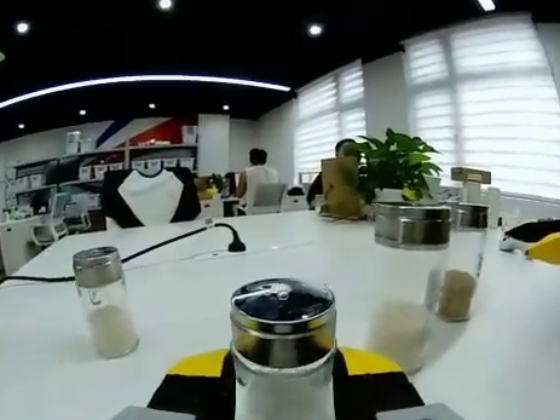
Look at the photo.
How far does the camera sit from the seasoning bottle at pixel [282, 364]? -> Roughly 8.0 cm.
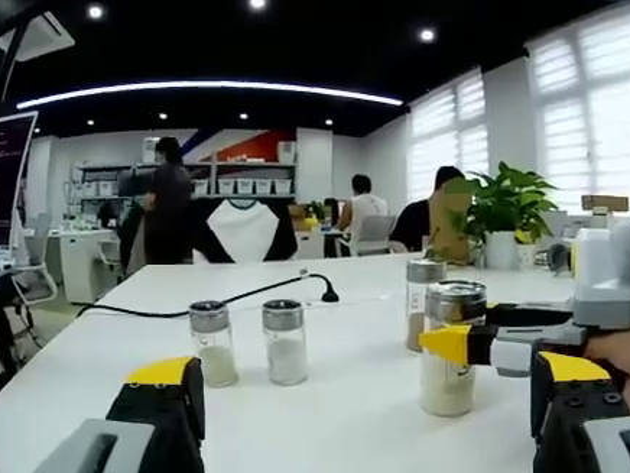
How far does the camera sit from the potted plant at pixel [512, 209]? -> Roughly 77.6 cm.
